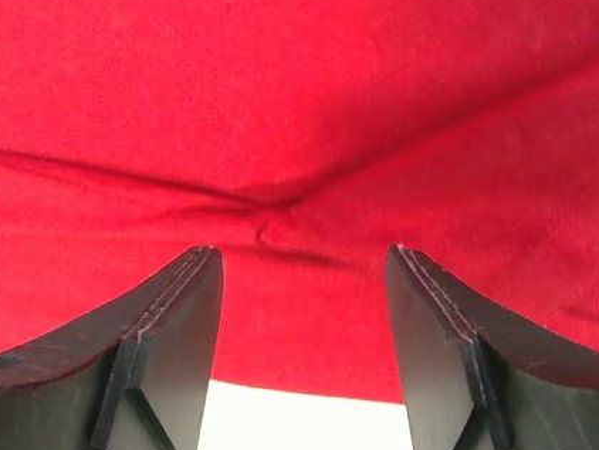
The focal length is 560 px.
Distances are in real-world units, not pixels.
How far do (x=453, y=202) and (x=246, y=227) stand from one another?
79 mm

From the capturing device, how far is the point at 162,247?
0.230m

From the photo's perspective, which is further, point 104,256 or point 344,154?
point 104,256

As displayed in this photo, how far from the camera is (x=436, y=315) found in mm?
97

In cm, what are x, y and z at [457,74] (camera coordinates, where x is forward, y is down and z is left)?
(18.3, -5.0, -5.3)

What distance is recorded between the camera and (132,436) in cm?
7.9

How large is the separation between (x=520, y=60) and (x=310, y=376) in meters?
0.152

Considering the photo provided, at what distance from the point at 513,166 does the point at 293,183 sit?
7.9cm

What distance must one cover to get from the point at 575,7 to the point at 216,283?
13.8cm

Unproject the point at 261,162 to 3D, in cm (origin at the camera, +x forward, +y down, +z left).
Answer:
(20.8, -2.4, 1.4)

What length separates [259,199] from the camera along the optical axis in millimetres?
215

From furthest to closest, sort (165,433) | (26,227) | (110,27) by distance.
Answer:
(26,227)
(110,27)
(165,433)

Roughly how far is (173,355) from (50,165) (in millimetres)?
152

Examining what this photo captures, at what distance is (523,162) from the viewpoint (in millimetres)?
191

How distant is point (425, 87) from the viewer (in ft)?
0.613

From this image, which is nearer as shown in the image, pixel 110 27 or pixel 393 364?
pixel 110 27

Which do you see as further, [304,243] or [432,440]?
[304,243]

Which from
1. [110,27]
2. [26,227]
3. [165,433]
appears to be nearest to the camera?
[165,433]

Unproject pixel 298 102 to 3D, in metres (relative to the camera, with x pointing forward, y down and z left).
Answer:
(0.196, -0.043, 0.000)

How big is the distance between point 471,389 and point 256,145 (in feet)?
0.470

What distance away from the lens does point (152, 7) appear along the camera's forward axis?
0.189 meters

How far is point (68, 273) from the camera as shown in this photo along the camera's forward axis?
243mm

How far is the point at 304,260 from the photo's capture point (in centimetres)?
22.2
